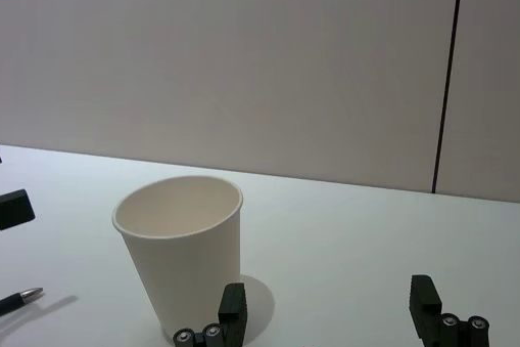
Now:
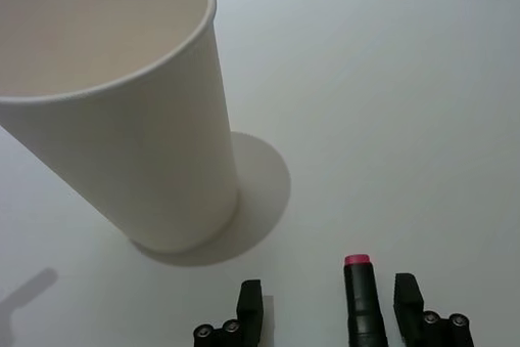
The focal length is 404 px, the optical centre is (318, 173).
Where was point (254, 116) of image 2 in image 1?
[256, 264]
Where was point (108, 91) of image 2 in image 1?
[190, 236]
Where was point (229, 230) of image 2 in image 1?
hidden
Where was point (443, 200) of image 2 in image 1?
[372, 327]
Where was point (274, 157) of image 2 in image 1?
[265, 291]
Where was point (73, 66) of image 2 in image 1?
[160, 223]
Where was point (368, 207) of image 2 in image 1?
[321, 327]
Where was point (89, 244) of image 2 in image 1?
[135, 336]
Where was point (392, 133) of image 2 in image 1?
[346, 282]
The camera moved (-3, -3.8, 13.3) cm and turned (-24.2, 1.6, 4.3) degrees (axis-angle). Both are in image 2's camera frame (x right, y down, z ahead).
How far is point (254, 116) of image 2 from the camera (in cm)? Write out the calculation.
In image 1: (256, 264)
Lens distortion: small
Without the rotation = (256, 264) rotated by (24.2, -1.6, -4.3) degrees = (245, 96)
Parallax in y = 96 - 116 = -20 px
Pixels from centre = 96 - 173 = -77 px
Depth = (focal length * move down - pixels from centre * move ahead) / parallax = (404 * (-3.8) - (-77) * 13.3) / (-20) = (-1535.2 - (-1024.1)) / (-20) = -511.1 / (-20) = 25.6 cm
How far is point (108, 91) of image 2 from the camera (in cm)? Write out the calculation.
In image 1: (190, 236)
Lens distortion: small
Without the rotation = (190, 236) rotated by (24.2, -1.6, -4.3) degrees = (173, 73)
Parallax in x = 173 - 108 = 65 px
Pixels from centre = 173 - 318 = -145 px
Depth = (focal length * move right - pixels from centre * move ahead) / parallax = (404 * (-3) - (-145) * 13.3) / 65 = (-1212 - (-1928.5)) / 65 = 716.5 / 65 = 11.0 cm
